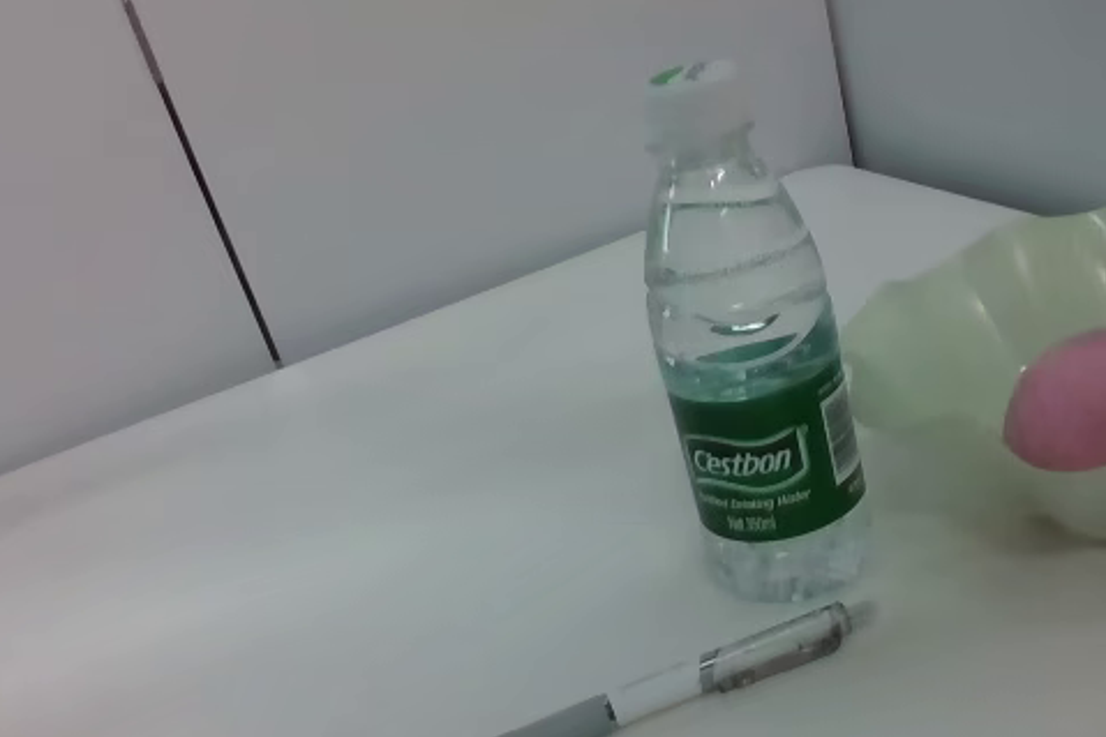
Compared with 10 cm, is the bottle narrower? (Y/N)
Y
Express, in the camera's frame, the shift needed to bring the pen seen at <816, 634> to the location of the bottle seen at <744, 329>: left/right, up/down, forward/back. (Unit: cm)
left: 2.5 cm, up: 9.8 cm and back: 1.9 cm
